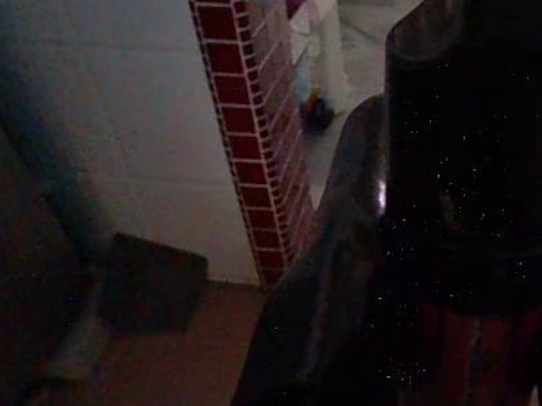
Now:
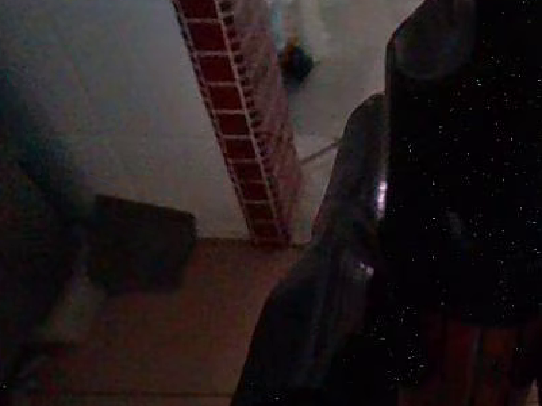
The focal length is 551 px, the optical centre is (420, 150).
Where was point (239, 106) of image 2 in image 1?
[258, 155]
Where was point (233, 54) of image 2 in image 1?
[255, 107]
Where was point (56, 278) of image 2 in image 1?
[68, 313]
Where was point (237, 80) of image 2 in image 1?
[257, 131]
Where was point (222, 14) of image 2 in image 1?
[247, 69]
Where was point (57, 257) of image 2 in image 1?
[71, 293]
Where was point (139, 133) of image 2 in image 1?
[161, 176]
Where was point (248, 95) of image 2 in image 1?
[266, 145]
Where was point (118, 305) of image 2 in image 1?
[125, 344]
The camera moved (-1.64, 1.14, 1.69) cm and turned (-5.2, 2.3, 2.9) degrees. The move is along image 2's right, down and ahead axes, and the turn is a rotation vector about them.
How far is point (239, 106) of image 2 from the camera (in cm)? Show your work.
In image 1: (258, 155)
Lens distortion: small
Without the rotation = (258, 155) rotated by (5.2, -2.3, -2.9) degrees = (232, 114)
Shift in y = 114 − 106 = 8 px, too small to triangulate
Depth ≈ 79.8 cm
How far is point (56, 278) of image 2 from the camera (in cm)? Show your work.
In image 1: (68, 313)
Lens distortion: small
Without the rotation = (68, 313) rotated by (5.2, -2.3, -2.9) degrees = (53, 281)
Shift in x = 53 − 56 = -3 px, too small to triangulate
Depth ≈ 83.5 cm
